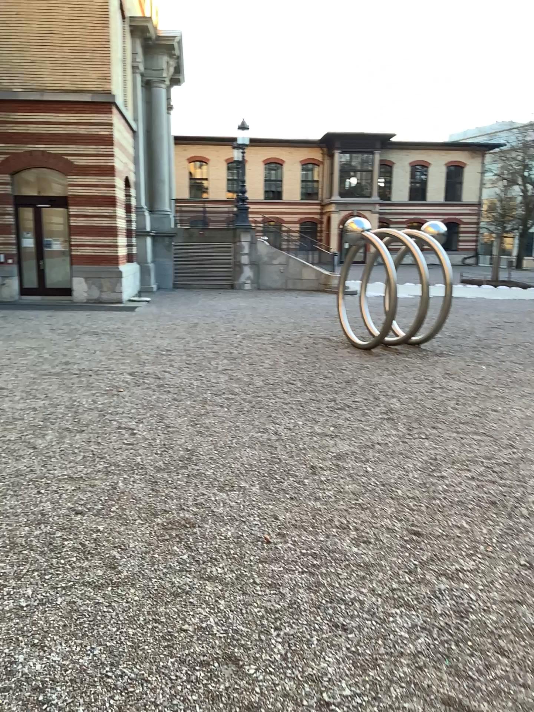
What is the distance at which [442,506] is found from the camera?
3848 mm

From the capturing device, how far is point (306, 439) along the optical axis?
16.3ft

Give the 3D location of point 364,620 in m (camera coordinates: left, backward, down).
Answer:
(-0.44, -2.66, 1.23)

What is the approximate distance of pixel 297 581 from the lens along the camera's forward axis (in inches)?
116

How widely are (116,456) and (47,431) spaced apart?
84 centimetres

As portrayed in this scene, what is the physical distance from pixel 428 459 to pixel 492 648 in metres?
2.22

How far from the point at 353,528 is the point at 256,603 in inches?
37.8

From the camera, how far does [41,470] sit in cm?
420

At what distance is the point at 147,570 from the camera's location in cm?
299

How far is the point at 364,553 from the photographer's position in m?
3.23

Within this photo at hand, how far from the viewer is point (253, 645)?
8.11ft

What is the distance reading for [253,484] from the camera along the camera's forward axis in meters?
4.10

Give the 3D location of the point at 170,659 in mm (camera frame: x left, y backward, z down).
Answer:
(387, -2377, 1252)

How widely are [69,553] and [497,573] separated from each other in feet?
7.36

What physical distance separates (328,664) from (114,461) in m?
2.49

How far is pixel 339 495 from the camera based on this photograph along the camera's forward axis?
3.97m

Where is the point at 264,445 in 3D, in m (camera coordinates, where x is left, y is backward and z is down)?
(0.01, -4.82, 0.79)
